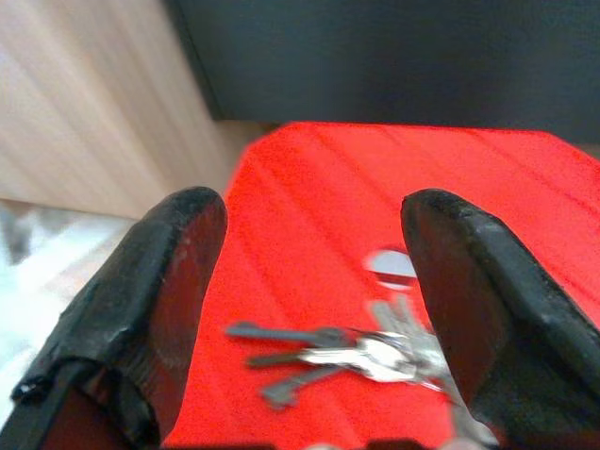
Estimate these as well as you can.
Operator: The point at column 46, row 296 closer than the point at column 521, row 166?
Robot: nope
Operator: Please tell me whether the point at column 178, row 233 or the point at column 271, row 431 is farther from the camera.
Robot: the point at column 271, row 431
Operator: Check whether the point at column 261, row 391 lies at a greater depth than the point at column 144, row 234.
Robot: yep
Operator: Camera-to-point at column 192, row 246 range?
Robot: approximately 0.072m
